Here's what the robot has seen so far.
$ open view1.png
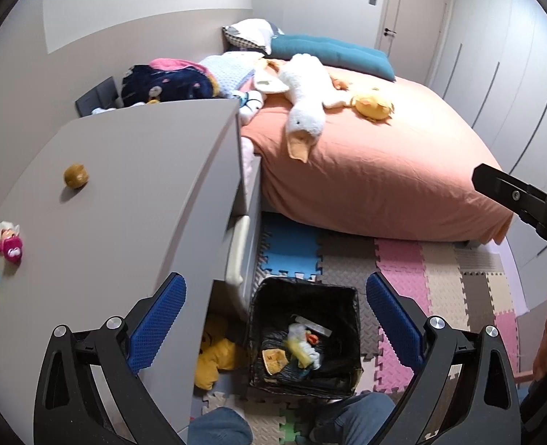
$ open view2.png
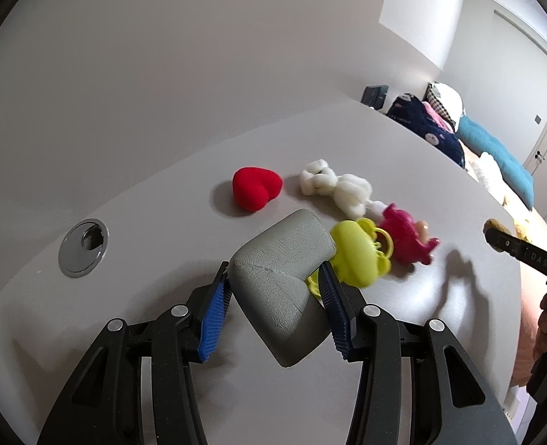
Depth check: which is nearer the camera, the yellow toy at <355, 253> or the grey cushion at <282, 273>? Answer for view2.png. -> grey cushion
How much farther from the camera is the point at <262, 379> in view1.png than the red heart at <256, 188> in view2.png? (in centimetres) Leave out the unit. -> 34.6
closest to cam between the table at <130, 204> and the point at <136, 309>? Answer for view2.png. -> point at <136, 309>
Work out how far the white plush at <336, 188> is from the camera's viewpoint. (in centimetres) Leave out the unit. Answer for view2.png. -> 21.5
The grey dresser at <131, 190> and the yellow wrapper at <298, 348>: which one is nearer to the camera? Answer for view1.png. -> grey dresser
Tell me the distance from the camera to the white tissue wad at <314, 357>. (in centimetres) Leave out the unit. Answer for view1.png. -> 69.4
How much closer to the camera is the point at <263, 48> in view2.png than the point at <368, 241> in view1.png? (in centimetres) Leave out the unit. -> 85.1
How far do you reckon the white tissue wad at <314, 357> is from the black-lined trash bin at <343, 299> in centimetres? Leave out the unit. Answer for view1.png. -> 24.1
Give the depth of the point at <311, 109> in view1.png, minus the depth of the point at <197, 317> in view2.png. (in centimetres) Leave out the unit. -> 66.1
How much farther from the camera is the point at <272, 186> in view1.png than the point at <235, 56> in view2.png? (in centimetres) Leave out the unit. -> 66.1
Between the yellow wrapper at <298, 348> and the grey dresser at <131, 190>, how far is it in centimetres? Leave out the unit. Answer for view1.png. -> 74.7
